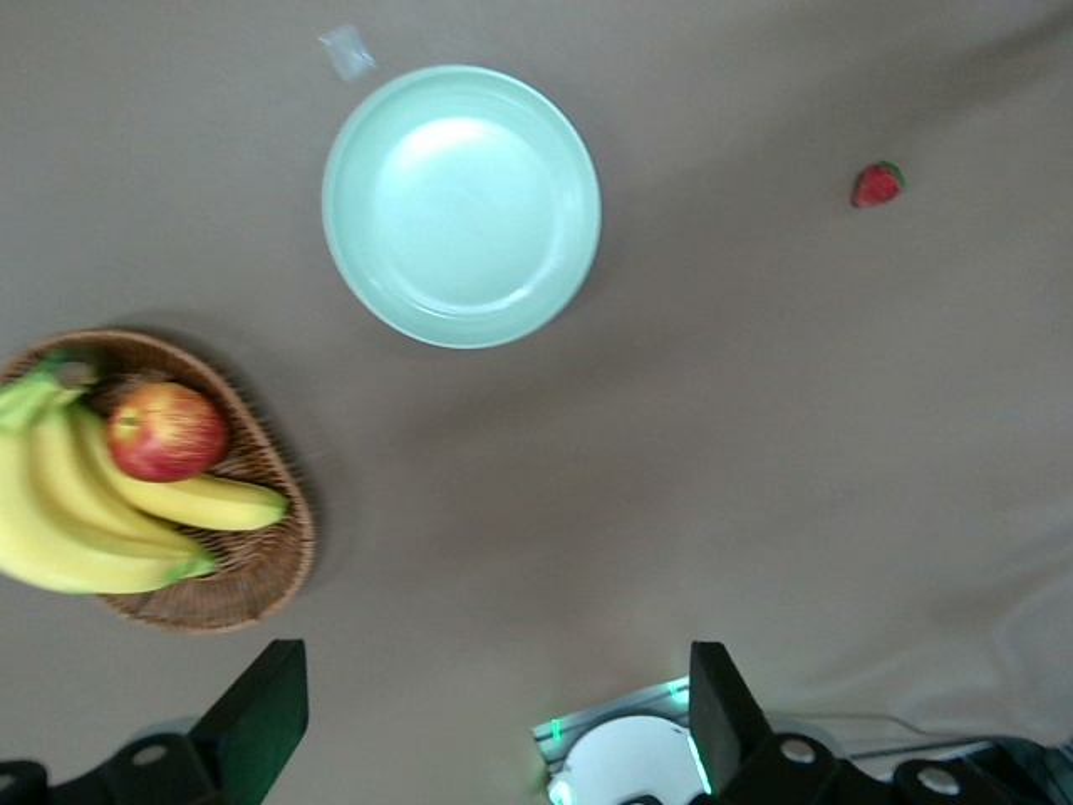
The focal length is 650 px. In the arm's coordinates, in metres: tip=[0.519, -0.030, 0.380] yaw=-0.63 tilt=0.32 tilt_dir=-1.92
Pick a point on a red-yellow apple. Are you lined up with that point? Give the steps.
Red-yellow apple: at (165, 428)
Spot straight below the gripper: (483, 308)
Offset right in the image ≈ -0.232 m
Offset up in the image ≈ -0.063 m
Image right, in the arm's axes = (cos(yaw), sin(yaw)) = (cos(-0.63), sin(-0.63)) = (0.808, -0.589)
Image up, in the arm's axes = (-sin(yaw), cos(yaw)) = (0.589, 0.808)
Move = offset right · image right + offset up · image up = -0.232 · (0.808, -0.589) + (-0.063) · (0.589, 0.808) = (-0.225, 0.086) m
Goal = tip + move = (0.519, -0.030) + (-0.225, 0.086) = (0.294, 0.056) m
Length of the move = √((-0.225)² + 0.086²) = 0.241 m
Lined up (within 0.02 m)? 0.241 ≥ 0.02, so no
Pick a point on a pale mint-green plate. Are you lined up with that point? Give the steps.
Pale mint-green plate: at (463, 192)
Spot straight below the gripper: (483, 308)
Offset right in the image ≈ -0.010 m
Offset up in the image ≈ 0.087 m
Image right, in the arm's axes = (cos(yaw), sin(yaw)) = (cos(-0.63), sin(-0.63)) = (0.808, -0.589)
Image up, in the arm's axes = (-sin(yaw), cos(yaw)) = (0.589, 0.808)
Move = offset right · image right + offset up · image up = -0.010 · (0.808, -0.589) + 0.087 · (0.589, 0.808) = (0.043, 0.076) m
Goal = tip + move = (0.519, -0.030) + (0.043, 0.076) = (0.562, 0.046) m
Length of the move = √(0.043² + 0.076²) = 0.087 m
Lined up (within 0.02 m)? 0.087 ≥ 0.02, so no
